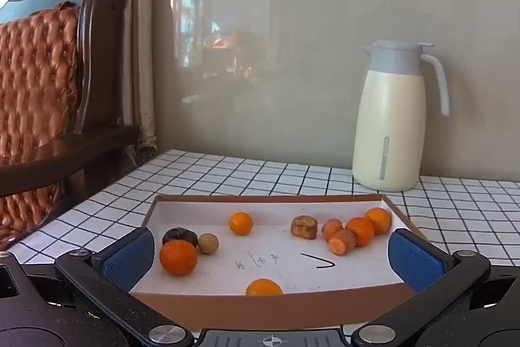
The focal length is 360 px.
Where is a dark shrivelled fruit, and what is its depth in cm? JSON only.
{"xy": [179, 236], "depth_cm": 41.0}
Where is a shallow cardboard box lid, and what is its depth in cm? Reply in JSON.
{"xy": [272, 308], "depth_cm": 29.1}
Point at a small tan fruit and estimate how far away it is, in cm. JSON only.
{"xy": [208, 242], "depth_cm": 41.9}
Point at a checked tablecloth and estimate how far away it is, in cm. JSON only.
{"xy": [488, 221], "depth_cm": 51.4}
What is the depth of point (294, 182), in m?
0.676
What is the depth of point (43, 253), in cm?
38.1
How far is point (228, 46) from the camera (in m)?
0.792
